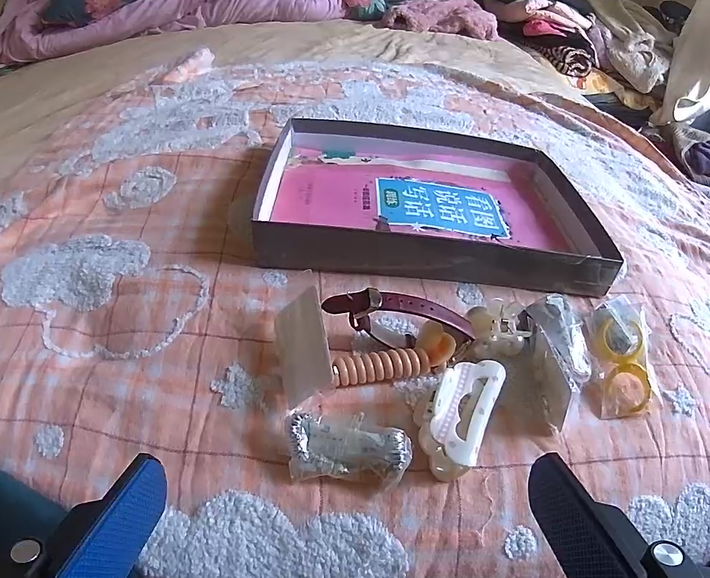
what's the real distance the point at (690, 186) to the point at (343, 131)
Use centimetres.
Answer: approx. 61.3 cm
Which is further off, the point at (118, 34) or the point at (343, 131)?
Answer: the point at (118, 34)
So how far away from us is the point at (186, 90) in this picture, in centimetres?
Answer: approx. 64.8 cm
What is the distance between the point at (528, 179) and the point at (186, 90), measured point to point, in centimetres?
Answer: approx. 54.5 cm
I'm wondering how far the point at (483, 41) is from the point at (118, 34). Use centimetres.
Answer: approx. 125.8 cm
